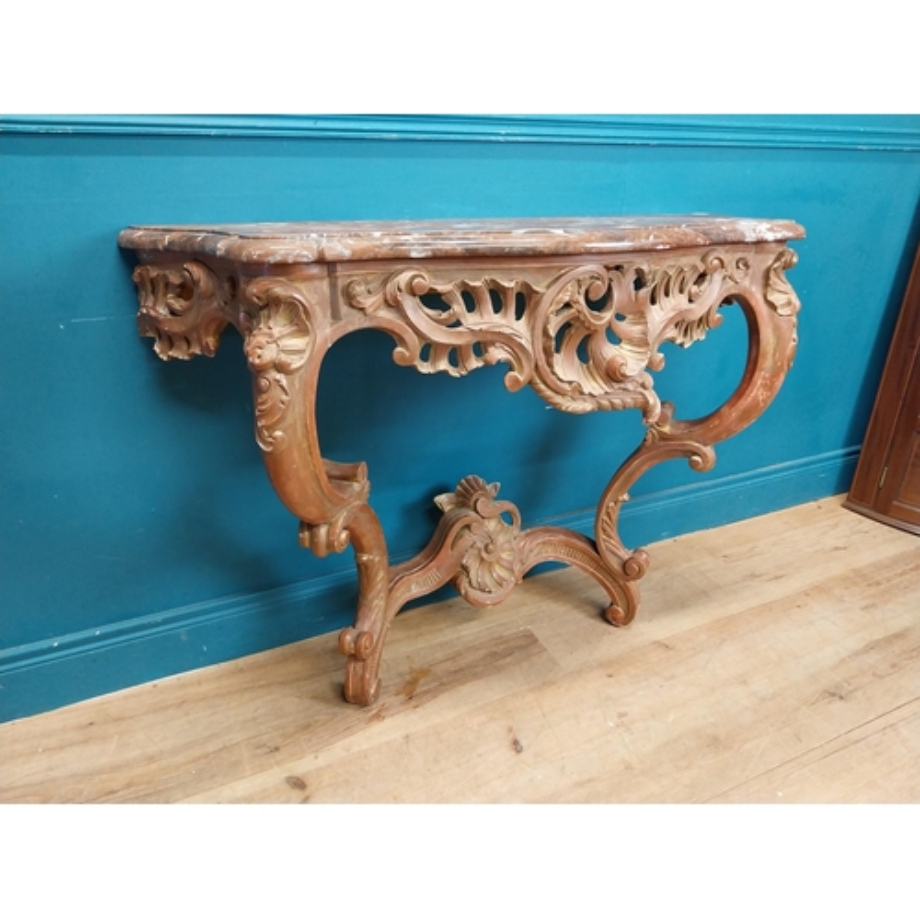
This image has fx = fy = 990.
Prompt: Camera-to-point (103,225) range in m?
Response: 2.23

Prompt: Camera-to-marble table top at pixel (455,236) range in m?
Response: 2.02

Prompt: Camera-to-point (792,140) range in m?
Response: 2.98

Prompt: Camera-to-point (414,687) range in m?
Response: 2.63

